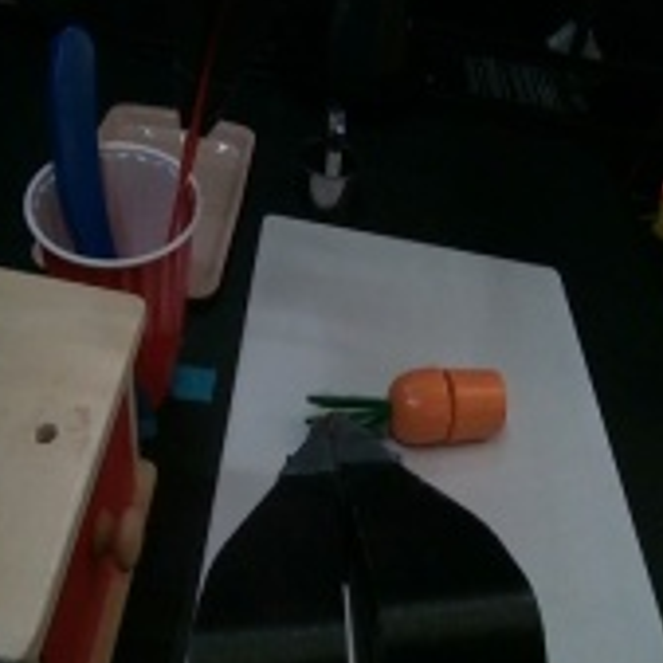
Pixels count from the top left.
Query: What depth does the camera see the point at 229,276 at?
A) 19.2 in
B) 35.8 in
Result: A)
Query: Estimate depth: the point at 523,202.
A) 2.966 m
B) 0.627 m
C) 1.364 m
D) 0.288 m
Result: B)
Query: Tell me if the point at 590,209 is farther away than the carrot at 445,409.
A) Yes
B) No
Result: A)
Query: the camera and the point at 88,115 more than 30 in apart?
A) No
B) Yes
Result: A)
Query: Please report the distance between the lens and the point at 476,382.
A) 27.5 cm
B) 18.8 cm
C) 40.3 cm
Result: C)
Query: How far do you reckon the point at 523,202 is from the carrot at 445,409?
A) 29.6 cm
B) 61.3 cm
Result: A)
